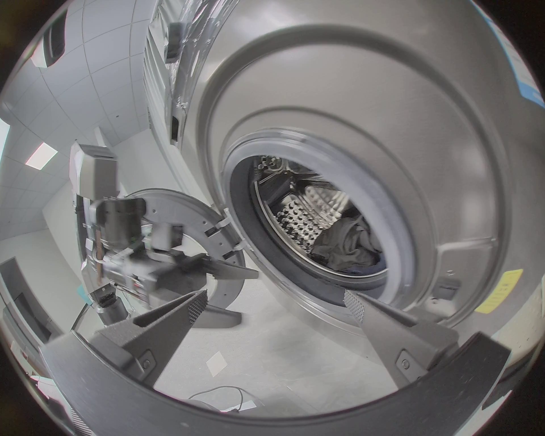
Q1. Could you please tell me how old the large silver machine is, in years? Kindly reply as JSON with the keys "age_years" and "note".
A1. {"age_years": null, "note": "The machine's age can't be told from the photo."}

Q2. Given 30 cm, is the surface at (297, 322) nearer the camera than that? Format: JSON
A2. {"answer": false}

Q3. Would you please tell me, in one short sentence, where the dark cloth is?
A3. The dark cloth is inside the metal drum of the silver machine.

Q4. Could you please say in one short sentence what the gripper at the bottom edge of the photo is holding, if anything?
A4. The gripper's jaws are open and it isn't holding anything.

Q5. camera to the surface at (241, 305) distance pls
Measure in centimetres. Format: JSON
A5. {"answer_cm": 70.5}

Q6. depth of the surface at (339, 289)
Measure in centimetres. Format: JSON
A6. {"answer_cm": 27.2}

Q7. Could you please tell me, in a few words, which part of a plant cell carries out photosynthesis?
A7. The chloroplast.

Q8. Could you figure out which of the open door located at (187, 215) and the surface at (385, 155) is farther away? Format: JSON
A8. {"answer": "open door located at (187, 215)"}

